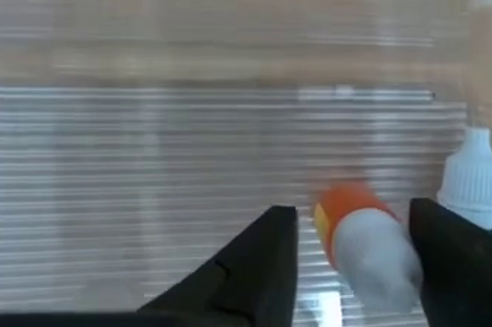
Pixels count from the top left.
To put the small food coloring bottle at (361, 253) dead centre, is aiming the camera a bit more to the left the correct fix? No
If the robot clears objects from left to right in the image, which does it pick first, the small food coloring bottle at (361, 253) or the white-capped bottle at (475, 180)? The small food coloring bottle
